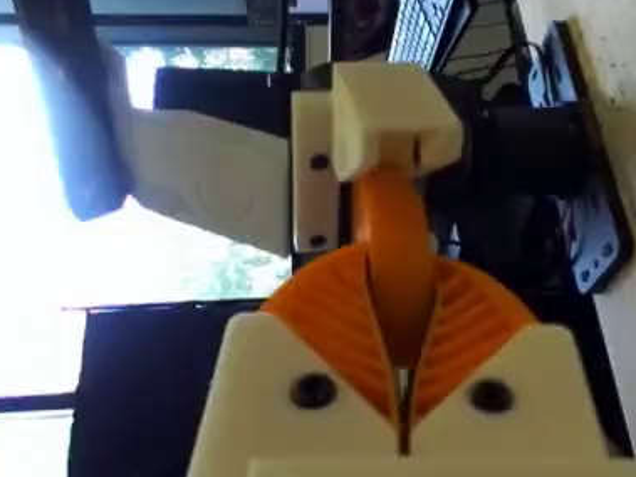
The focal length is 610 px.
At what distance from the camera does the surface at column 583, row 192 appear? 404mm
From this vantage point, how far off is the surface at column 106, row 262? 3105mm
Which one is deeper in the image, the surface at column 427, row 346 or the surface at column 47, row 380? the surface at column 47, row 380
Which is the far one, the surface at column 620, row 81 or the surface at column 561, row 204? the surface at column 561, row 204
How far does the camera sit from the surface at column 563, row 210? 436mm
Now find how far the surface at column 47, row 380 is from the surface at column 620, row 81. 3053mm
